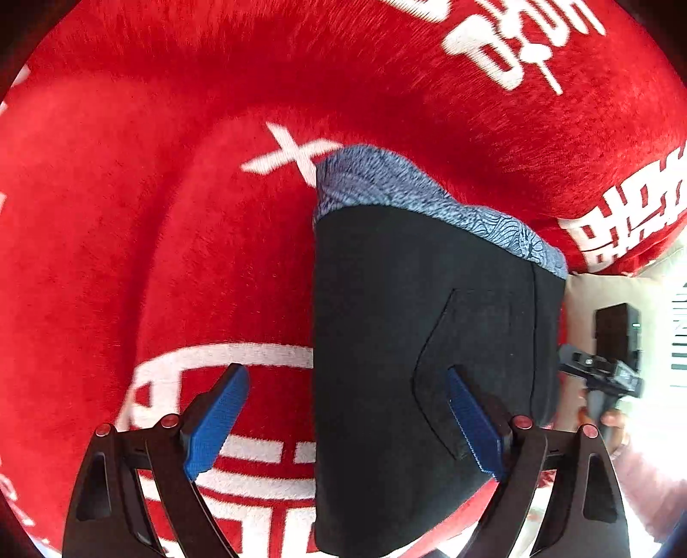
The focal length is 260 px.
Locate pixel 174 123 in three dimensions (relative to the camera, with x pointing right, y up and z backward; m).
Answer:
(-0.123, 0.120, -0.133)

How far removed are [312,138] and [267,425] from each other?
196mm

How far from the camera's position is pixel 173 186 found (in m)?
0.141

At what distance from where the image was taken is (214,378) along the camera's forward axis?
0.422 feet

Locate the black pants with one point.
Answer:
(412, 365)

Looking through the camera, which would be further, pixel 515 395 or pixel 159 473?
pixel 515 395

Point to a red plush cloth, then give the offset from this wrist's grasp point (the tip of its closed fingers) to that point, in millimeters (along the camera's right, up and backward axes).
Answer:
(172, 215), offset (-111, 83, -10)

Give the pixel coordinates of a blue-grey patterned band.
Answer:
(399, 185)

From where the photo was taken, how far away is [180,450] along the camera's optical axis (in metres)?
0.057

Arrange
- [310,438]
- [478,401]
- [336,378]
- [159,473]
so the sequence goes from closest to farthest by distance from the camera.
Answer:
1. [159,473]
2. [478,401]
3. [336,378]
4. [310,438]

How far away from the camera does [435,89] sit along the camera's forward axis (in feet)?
0.445

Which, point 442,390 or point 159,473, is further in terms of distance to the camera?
point 442,390

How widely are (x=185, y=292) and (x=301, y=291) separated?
0.230ft

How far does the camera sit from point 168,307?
131 mm

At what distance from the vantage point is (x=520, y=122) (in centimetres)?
14.0

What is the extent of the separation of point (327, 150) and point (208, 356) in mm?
161

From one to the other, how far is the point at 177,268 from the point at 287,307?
0.073 m

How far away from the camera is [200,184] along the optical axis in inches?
5.78

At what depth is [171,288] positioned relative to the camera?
0.133 meters

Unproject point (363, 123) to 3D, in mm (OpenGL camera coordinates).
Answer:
(14, 134, -183)
